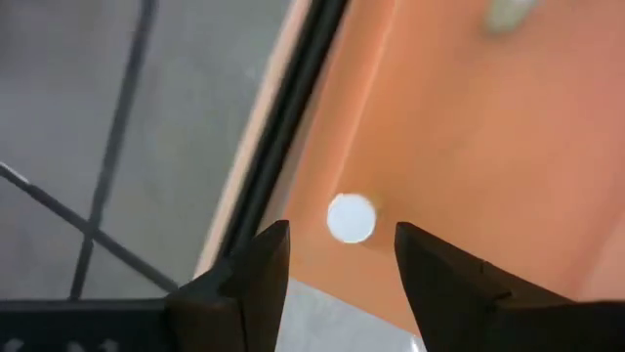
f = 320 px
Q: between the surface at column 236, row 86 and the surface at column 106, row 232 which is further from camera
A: The surface at column 106, row 232
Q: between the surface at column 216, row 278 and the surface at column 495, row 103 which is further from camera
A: The surface at column 495, row 103
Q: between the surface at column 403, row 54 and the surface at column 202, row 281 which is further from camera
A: The surface at column 403, row 54
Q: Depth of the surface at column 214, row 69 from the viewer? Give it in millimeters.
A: 1161 millimetres
